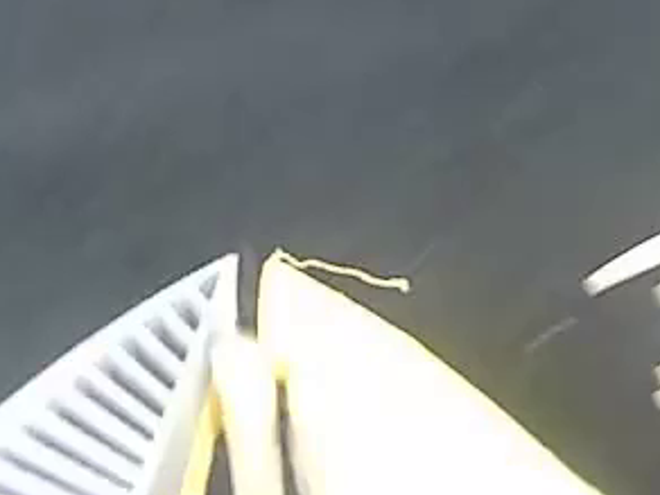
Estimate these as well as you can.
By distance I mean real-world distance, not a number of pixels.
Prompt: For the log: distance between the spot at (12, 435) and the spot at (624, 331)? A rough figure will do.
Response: About 164 mm

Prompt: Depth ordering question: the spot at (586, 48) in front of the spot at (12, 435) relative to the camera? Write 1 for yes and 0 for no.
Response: 0

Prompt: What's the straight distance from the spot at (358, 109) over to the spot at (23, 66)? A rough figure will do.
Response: About 73 mm

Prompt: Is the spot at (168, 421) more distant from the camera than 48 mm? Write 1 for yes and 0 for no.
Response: 1

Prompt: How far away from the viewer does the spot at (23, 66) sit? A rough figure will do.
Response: About 218 mm

